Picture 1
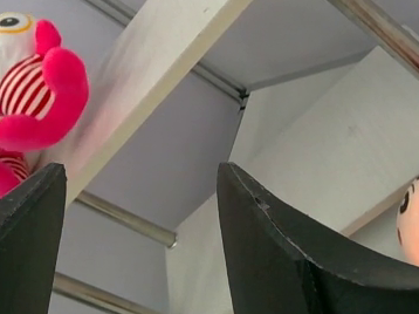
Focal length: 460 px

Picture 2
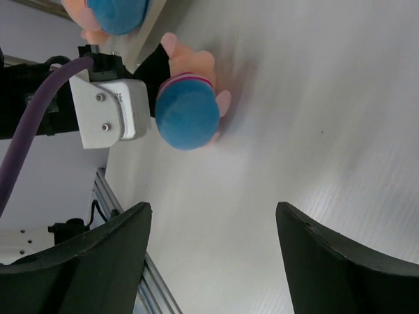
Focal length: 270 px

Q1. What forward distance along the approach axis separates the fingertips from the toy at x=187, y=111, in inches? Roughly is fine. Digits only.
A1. 6

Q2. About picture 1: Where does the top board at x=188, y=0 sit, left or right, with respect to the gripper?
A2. right

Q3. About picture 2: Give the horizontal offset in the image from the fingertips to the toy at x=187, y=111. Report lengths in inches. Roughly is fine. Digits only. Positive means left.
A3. +1

